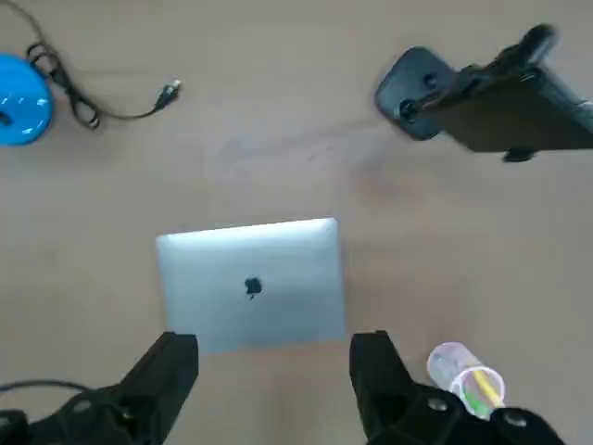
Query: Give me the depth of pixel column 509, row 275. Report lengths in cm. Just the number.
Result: 64.0
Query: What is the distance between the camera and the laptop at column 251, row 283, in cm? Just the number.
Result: 61.1
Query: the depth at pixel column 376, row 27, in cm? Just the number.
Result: 58.1
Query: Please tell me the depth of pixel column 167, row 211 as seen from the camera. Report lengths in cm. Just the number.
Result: 60.0
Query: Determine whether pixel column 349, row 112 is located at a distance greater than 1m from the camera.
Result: no
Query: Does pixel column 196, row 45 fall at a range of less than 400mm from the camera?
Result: no
